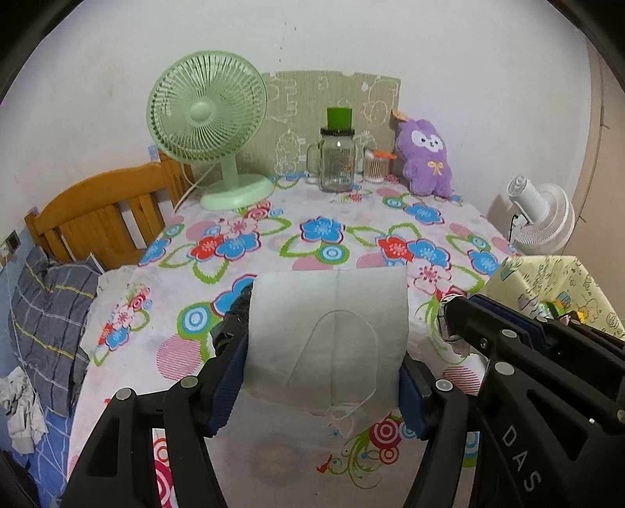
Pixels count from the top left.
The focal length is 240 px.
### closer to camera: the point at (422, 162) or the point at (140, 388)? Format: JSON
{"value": "point at (140, 388)"}

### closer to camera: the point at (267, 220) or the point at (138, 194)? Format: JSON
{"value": "point at (267, 220)"}

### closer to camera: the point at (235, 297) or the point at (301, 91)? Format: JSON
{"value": "point at (235, 297)"}

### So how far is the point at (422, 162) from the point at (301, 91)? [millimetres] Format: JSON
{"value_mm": 334}

